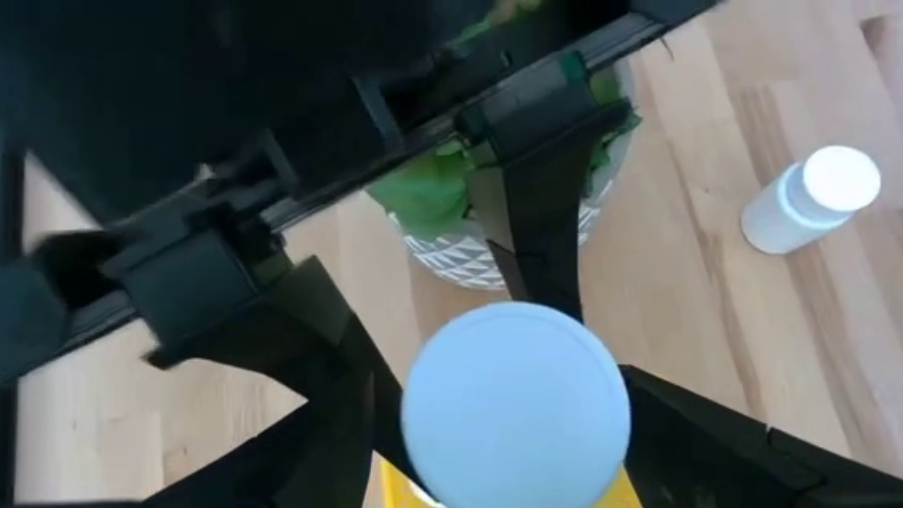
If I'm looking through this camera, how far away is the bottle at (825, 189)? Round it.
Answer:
26 cm
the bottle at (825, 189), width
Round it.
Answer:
4 cm
